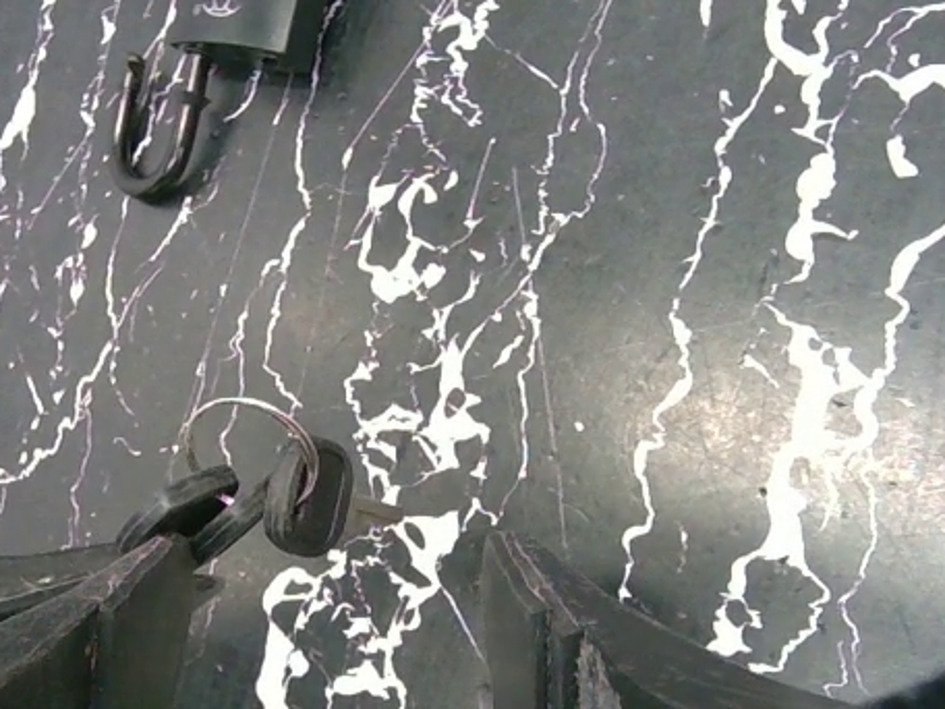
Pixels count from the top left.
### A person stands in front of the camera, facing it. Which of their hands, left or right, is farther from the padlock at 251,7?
Left

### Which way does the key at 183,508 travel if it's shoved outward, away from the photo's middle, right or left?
Left

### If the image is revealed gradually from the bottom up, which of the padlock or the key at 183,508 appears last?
The padlock

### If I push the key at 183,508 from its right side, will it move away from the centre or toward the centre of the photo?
Away from the centre

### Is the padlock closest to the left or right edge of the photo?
Left

